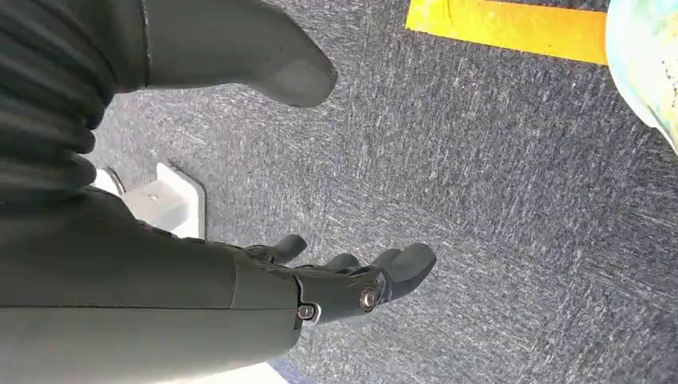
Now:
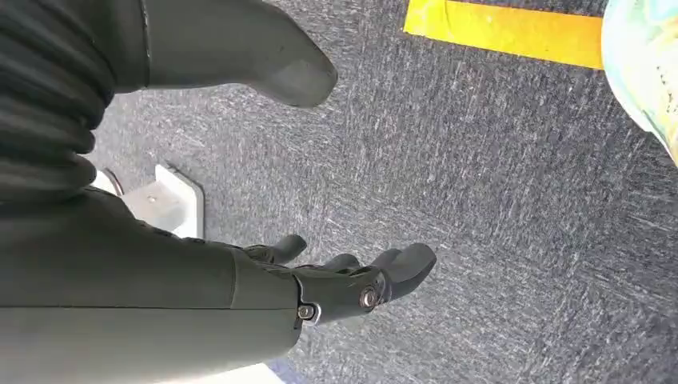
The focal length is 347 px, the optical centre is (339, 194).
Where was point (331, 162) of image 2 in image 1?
[333, 160]
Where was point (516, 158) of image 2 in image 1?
[519, 154]
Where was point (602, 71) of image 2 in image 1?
[606, 66]
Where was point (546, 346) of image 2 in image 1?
[549, 343]
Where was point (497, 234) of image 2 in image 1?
[500, 231]
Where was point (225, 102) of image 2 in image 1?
[226, 99]
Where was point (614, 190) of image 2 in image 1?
[618, 186]
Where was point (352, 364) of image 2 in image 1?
[353, 362]
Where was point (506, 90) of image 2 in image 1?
[509, 86]
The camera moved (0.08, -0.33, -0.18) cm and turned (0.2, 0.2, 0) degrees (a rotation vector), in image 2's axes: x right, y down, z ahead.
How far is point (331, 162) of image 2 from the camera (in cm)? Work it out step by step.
In image 1: (333, 160)
Lens distortion: small
With the camera's turn undone = (333, 160) rotated by (-0.2, -0.2, 0) degrees = (332, 161)
Disparity in x = 332 - 331 = 1 px, too small to triangulate
Depth ≈ 77.5 cm
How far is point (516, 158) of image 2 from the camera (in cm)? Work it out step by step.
In image 1: (519, 154)
Lens distortion: small
With the camera's turn undone = (519, 154) rotated by (-0.2, -0.2, 0) degrees = (517, 155)
Disparity in y = 155 - 158 = -3 px, too small to triangulate
Depth ≈ 53.6 cm
